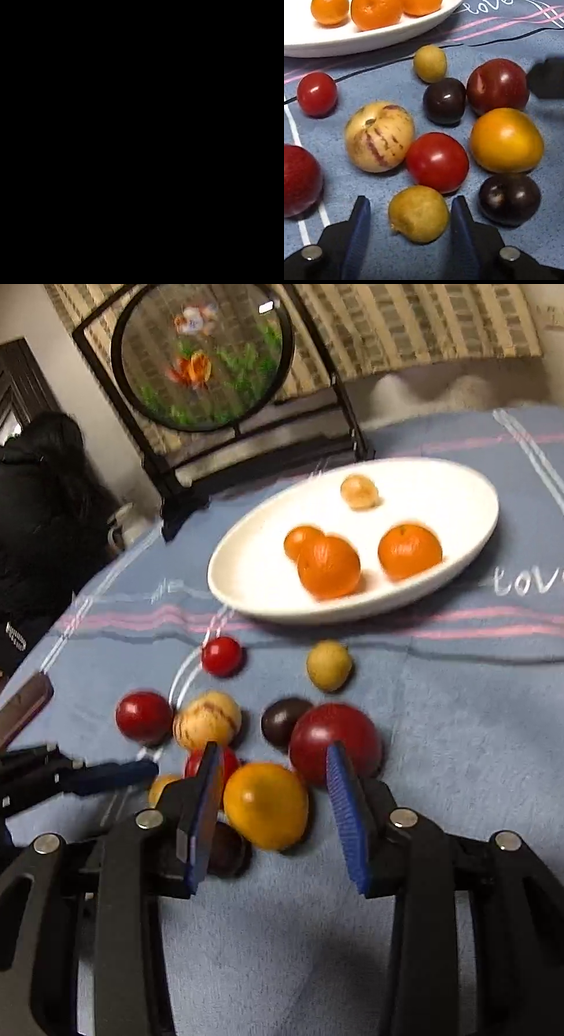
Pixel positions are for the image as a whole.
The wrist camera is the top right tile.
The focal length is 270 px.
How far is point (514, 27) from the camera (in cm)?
24.6
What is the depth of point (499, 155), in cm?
13.0
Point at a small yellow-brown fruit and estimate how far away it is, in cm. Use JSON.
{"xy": [418, 213], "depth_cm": 11.4}
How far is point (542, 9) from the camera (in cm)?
27.1
